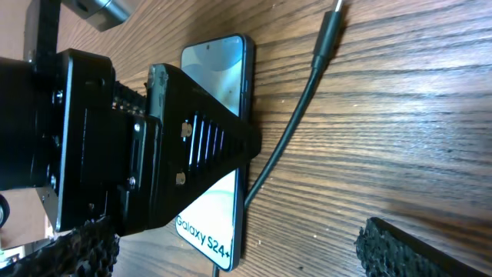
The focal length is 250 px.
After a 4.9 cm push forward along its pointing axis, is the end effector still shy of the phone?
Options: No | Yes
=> Yes
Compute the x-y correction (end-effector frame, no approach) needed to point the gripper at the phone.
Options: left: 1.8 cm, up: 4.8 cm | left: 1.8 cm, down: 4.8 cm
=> left: 1.8 cm, up: 4.8 cm
